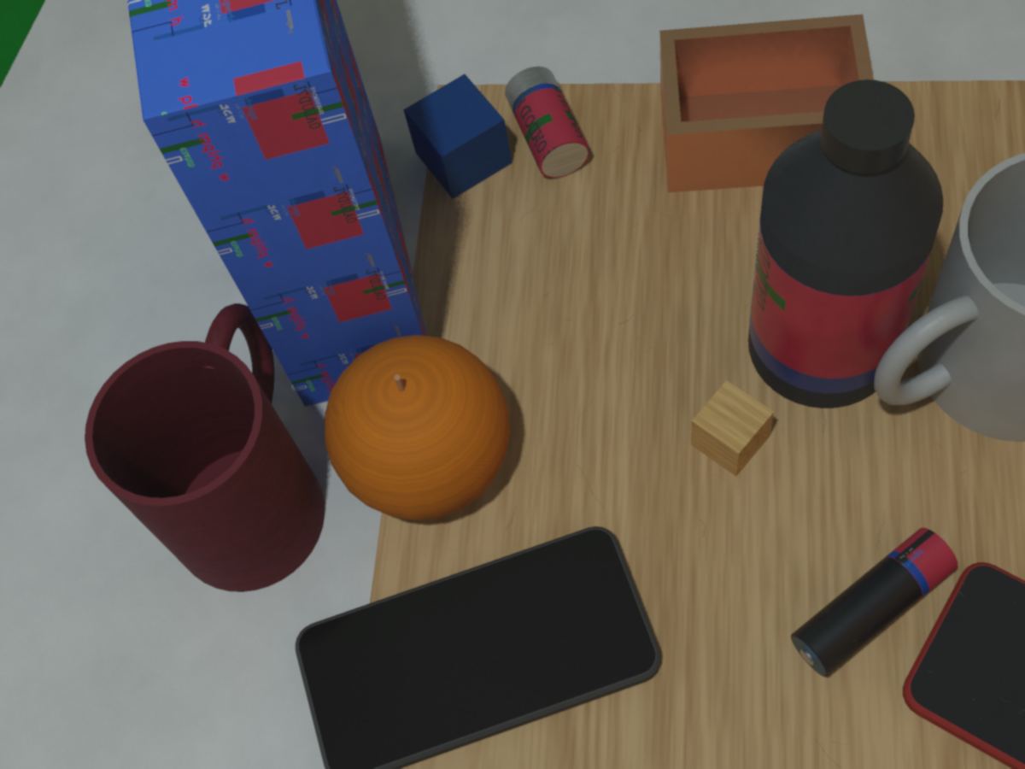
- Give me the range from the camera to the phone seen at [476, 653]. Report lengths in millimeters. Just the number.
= 538
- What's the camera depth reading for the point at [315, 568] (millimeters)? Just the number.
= 572
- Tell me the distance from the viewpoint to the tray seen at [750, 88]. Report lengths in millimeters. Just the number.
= 654
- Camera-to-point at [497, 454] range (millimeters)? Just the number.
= 541
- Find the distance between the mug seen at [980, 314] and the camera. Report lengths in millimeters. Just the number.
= 500
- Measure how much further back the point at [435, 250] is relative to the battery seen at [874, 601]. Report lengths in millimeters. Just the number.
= 121
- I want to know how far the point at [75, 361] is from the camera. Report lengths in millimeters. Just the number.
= 633
